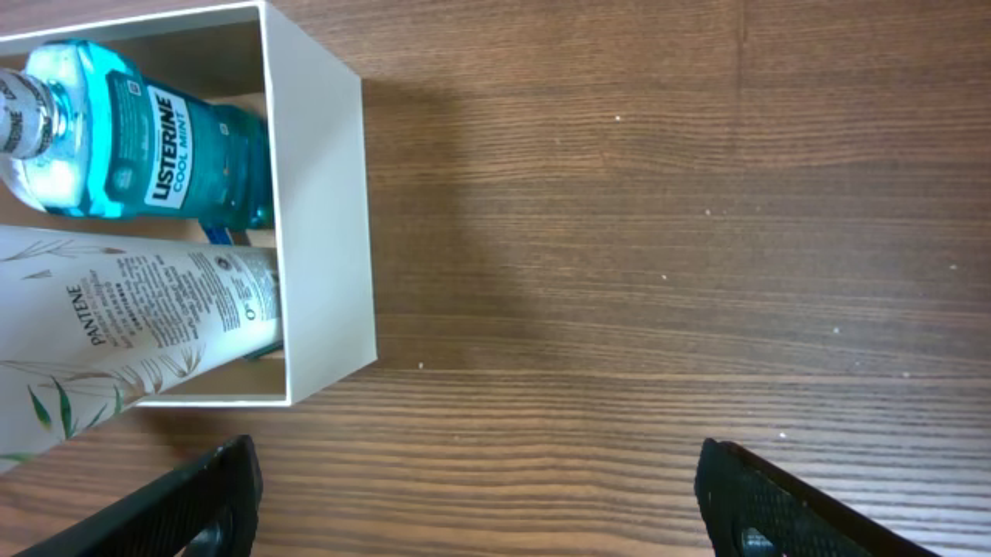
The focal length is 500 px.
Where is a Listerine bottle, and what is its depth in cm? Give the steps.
Location: (121, 149)
Opposite edges: (130, 217), (141, 77)
Apparent size = √((141 - 130)² + (217 - 77)²) = 140 px
Physical size ≈ 6.6 cm
Distance = focal length · physical size / apparent size = 500 · 6.6 / 140 = 23.6 cm
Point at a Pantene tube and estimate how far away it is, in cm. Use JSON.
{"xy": [132, 311], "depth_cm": 17.4}
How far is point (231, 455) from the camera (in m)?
0.083
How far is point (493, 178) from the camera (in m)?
0.312
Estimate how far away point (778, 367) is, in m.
0.290
